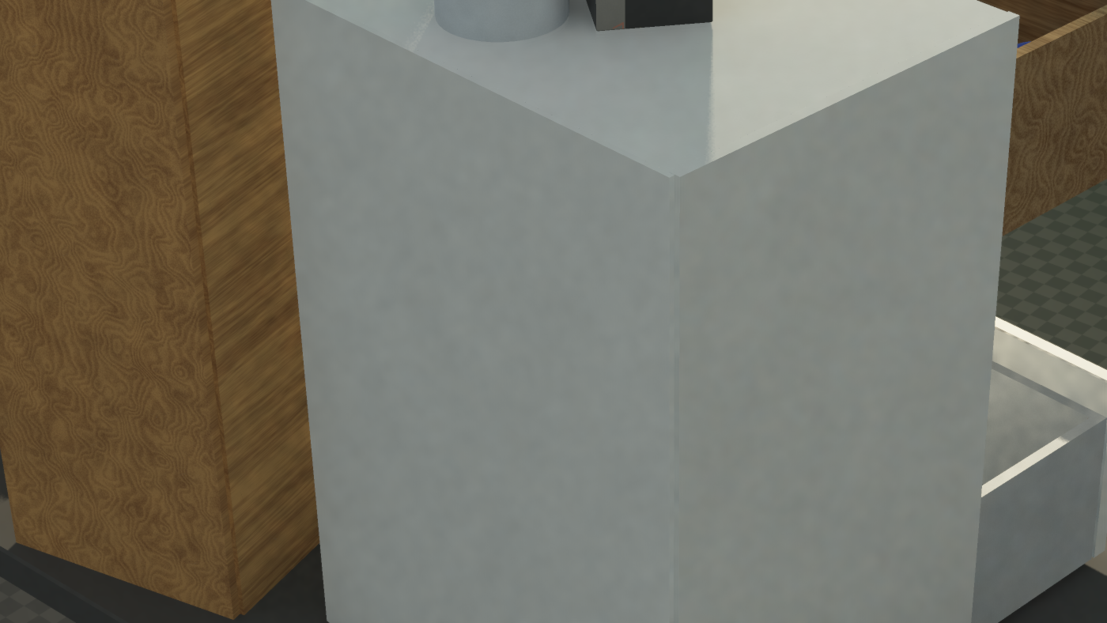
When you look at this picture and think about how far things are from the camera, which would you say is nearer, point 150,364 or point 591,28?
Point 591,28
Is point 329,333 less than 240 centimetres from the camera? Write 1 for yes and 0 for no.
1
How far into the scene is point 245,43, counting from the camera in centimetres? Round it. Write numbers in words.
One hundred fifty-six centimetres
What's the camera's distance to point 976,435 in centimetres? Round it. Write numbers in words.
One hundred fifty-five centimetres
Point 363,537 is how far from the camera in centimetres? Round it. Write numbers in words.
One hundred sixty-four centimetres
